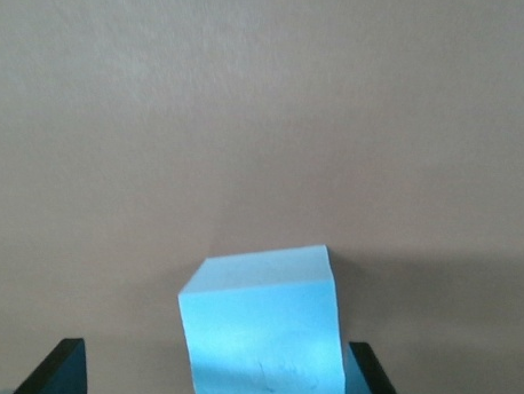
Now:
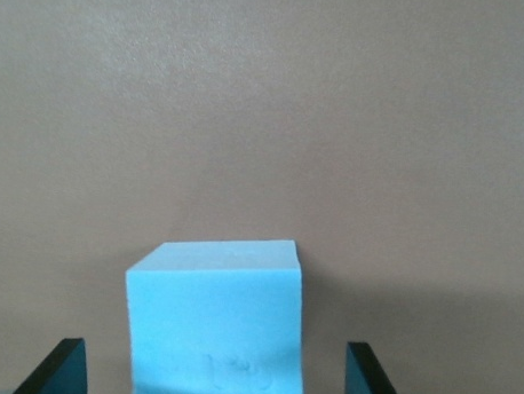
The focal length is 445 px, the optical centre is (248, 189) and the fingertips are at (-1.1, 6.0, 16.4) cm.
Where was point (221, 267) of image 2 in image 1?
[261, 283]
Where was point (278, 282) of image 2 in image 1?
[313, 292]
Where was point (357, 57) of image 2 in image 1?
[368, 68]
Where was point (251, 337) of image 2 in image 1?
[294, 343]
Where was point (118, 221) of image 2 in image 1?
[163, 243]
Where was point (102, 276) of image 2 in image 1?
[155, 294]
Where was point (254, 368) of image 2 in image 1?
[300, 370]
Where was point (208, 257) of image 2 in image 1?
[249, 271]
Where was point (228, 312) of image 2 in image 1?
[272, 323]
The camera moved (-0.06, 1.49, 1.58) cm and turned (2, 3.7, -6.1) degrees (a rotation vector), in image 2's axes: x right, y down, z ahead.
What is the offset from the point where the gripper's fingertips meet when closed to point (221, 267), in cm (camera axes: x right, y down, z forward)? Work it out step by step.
Match in image 1: (261, 283)
Lens distortion: small
With the camera's turn undone = (261, 283) rotated by (-2, -3.7, 6.1) degrees = (221, 299)
Parallax in y = 299 − 267 = 32 px
Pixels from centre = 299 − 189 = 110 px
Depth = (focal length × move down − pixels from centre × move ahead) ÷ parallax = (445 × 1.49 − 110 × 1.58) ÷ 32 = (663.05 − 173.8) ÷ 32 = 489.25 ÷ 32 = 15.3 cm
Right of the camera = (x − centre x) × depth ÷ focal length = (221 − 248) × 15.3 ÷ 445 = -0.9 cm
Down from the camera = (y − centre y) × depth ÷ focal length = (267 − 189) × 15.3 ÷ 445 = 2.7 cm
From the fingertips = (right, down, depth) − fingertips = (-0.9, 2.7, 15.3) − (-1.1, 6.0, 16.4) = (0.2, -3.3, -1.1) cm
Between the fingers? no
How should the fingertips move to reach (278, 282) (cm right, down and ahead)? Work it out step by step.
Match in image 1: (313, 292)
Lens distortion: small
With the camera's turn undone = (313, 292) rotated by (-2, -3.7, 6.1) degrees = (272, 313)
Parallax in y = 313 − 282 = 31 px
Pixels from centre = 313 − 189 = 124 px
Depth = (focal length × move down − pixels from centre × move ahead) ÷ parallax = (445 × 1.49 − 124 × 1.58) ÷ 31 = (663.05 − 195.92) ÷ 31 = 467.13 ÷ 31 = 15.1 cm
Right of the camera = (x − centre x) × depth ÷ focal length = (278 − 248) × 15.1 ÷ 445 = 1.0 cm
Down from the camera = (y − centre y) × depth ÷ focal length = (282 − 189) × 15.1 ÷ 445 = 3.2 cm
From the fingertips = (right, down, depth) − fingertips = (1.0, 3.2, 15.1) − (-1.1, 6.0, 16.4) = (2.1, -2.8, -1.3) cm
Between the fingers? no
